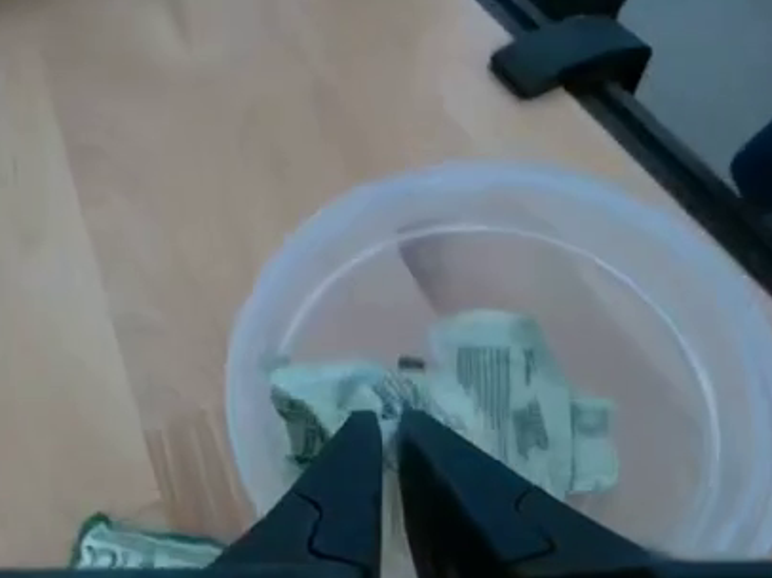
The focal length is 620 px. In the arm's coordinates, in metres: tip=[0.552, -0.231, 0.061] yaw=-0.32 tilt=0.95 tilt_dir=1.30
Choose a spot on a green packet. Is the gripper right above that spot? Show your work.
Green packet: at (116, 546)
Going straight down, the gripper lands at: (384, 522)
Error right in the picture ≈ -0.067 m
Error up in the picture ≈ -0.007 m
Picture right, in the arm's axes = (cos(yaw), sin(yaw)) = (cos(-0.32), sin(-0.32)) = (0.949, -0.315)
Picture up, in the arm's axes = (-sin(yaw), cos(yaw)) = (0.315, 0.949)
Move = error right × picture right + error up × picture up = -0.067 × (0.949, -0.315) + (-0.007) × (0.315, 0.949) = (-0.066, 0.014) m
New position = tip + move = (0.552, -0.231) + (-0.066, 0.014) = (0.486, -0.217) m
Distance to move = √((-0.066)² + 0.014²) = 0.067 m
Lined up (within 0.02 m)? 0.067 ≥ 0.02, so no
